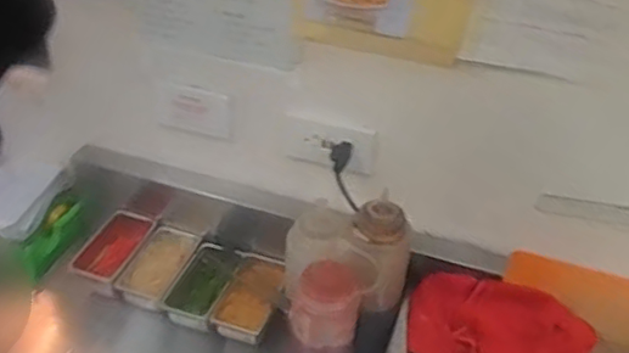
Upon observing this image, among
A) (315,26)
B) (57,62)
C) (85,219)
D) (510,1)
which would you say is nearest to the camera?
(510,1)

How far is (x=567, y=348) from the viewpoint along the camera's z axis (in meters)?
0.848

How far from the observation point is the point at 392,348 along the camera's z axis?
88.3 cm

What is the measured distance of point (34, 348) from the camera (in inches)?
38.67

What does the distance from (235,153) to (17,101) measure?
1.123 ft

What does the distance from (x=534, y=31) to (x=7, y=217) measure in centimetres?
80.2

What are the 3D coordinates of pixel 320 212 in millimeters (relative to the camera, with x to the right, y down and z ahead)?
(7, 45, 870)

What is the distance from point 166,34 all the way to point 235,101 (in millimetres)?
125

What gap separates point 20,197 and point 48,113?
14.2 cm

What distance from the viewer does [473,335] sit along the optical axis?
2.783ft

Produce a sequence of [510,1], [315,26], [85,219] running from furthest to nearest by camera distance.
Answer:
[85,219] > [315,26] > [510,1]

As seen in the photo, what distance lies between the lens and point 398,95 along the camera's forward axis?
2.837 feet

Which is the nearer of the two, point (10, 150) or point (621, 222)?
point (621, 222)

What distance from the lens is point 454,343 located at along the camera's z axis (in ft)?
2.811

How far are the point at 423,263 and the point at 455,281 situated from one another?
0.047 meters

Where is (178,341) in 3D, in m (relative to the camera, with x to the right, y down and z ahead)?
(-0.195, 0.236, 0.993)

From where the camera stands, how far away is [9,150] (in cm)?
105.1

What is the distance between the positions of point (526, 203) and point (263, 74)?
370 mm

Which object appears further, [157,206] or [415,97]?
[157,206]

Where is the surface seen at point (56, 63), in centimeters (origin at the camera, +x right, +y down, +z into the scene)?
(-37.1, -16.2, 99.1)

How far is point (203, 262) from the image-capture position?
100.9 centimetres

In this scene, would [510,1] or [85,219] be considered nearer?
[510,1]

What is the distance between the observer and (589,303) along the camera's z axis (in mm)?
883
